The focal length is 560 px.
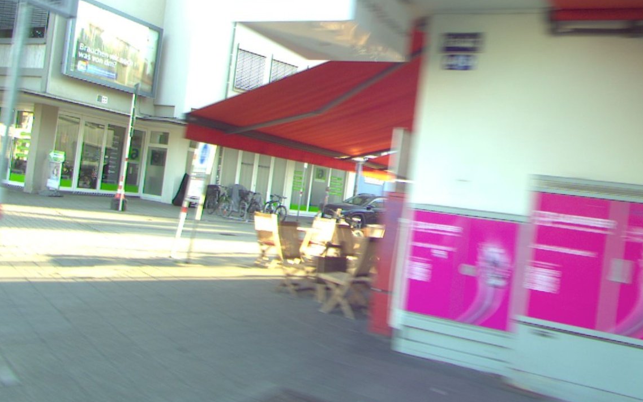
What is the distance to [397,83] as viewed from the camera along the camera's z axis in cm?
739

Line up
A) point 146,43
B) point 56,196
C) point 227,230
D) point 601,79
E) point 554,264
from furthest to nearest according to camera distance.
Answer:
1. point 146,43
2. point 56,196
3. point 227,230
4. point 601,79
5. point 554,264

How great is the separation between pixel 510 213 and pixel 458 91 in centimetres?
127

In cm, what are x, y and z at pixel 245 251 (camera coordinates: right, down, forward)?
(-172, 112, 1336)

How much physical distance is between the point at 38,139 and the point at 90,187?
24.1 feet

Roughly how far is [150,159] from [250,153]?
1729 cm

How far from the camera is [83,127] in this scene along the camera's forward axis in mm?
22259

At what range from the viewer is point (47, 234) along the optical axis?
39.2 feet

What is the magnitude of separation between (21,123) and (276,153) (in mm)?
18683

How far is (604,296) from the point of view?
13.6 ft

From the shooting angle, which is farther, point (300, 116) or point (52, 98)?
point (52, 98)

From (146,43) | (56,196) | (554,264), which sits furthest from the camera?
(146,43)

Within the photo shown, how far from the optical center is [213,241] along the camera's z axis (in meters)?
14.7

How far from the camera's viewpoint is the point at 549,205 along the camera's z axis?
14.4ft

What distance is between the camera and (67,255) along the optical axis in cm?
943

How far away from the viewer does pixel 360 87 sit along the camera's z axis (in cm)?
688

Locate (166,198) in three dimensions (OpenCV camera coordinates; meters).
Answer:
(-6.22, -0.09, 23.87)

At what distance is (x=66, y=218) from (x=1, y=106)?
8669 millimetres

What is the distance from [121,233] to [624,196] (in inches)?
481

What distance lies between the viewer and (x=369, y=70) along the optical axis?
686 centimetres

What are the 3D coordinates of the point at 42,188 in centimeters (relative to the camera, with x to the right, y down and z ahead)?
(-961, -40, 2110)

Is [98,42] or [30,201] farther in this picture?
[98,42]

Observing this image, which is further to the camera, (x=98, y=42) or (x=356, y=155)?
(x=98, y=42)
